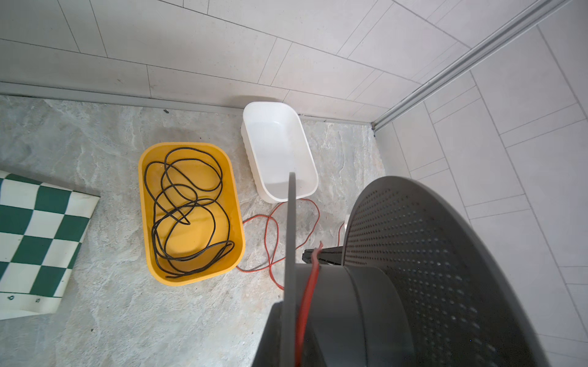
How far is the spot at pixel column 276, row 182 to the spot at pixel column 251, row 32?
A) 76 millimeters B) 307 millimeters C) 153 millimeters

B

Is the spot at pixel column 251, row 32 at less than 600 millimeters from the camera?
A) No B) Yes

B

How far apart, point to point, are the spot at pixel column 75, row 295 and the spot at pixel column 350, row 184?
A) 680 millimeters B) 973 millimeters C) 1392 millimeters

A

